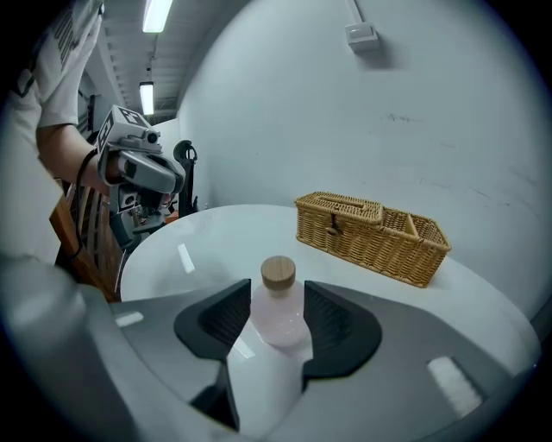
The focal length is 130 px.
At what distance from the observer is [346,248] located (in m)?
0.257

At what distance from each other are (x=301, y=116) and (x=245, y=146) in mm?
382

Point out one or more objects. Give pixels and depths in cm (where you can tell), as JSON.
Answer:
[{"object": "woven wicker basket", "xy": [371, 236], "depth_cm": 21.4}, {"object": "small bottle", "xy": [278, 318]}]

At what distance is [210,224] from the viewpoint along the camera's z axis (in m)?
0.431

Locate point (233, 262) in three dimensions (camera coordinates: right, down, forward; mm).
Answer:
(-101, 103, 286)

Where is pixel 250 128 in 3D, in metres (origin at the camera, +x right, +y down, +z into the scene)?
(-0.136, -0.464, 0.588)

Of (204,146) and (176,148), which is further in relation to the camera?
(204,146)

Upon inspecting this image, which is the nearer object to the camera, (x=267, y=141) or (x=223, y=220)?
(x=223, y=220)

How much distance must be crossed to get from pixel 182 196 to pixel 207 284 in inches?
33.87

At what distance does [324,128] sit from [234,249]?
0.450 meters

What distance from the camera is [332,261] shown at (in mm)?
285

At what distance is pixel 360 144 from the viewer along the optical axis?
0.973ft

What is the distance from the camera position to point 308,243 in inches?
13.04

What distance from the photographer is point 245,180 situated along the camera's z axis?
76.2 cm

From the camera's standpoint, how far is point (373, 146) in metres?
0.275

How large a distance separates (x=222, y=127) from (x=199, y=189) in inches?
45.75

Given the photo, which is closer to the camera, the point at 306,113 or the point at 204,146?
the point at 306,113

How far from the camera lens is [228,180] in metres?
0.931
